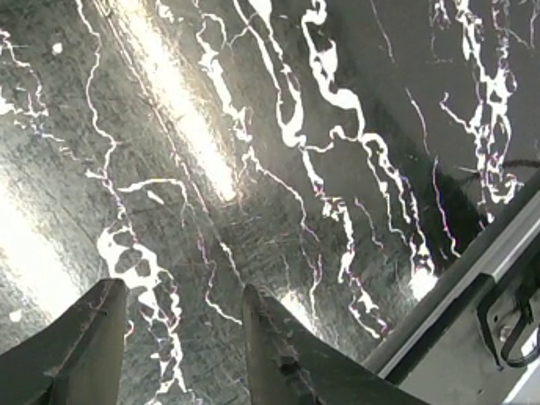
What's the distance to the spot at 302,270 from the camera position (cm)? Number only.

39.1

How do the spot at 2,288 and the spot at 233,377 compare, which is closer to the camera?

spot at 2,288

Depth estimate for the spot at 440,366, please. (in cm) Number only.

49.9

